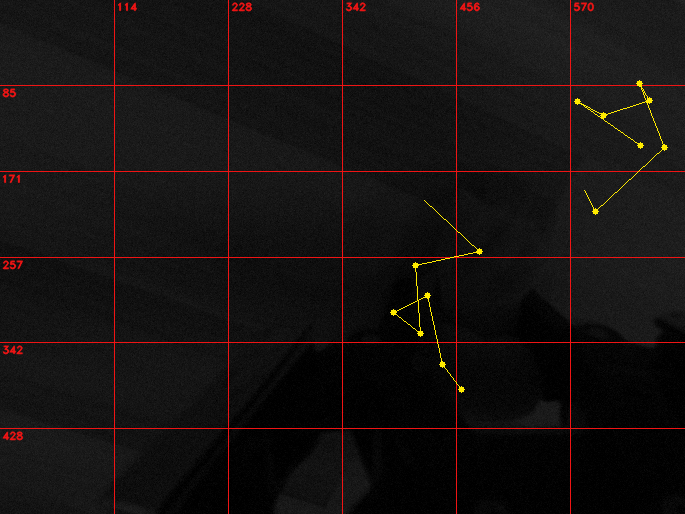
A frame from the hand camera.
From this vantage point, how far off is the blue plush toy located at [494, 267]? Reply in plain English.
I'd estimate 14.2 cm.
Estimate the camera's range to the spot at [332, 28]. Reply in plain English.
The camera is 14.6 cm from the spot at [332, 28].
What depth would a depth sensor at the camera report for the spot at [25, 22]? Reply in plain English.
Around 14.9 cm.
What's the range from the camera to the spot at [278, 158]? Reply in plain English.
Maybe 15.9 cm.
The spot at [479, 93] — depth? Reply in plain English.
The depth is 15.1 cm.
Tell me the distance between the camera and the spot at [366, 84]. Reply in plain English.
15.1 cm.
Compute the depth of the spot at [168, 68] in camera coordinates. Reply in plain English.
Somewhere near 15.2 cm.
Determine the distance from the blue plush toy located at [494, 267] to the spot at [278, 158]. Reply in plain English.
Roughly 7.1 cm.
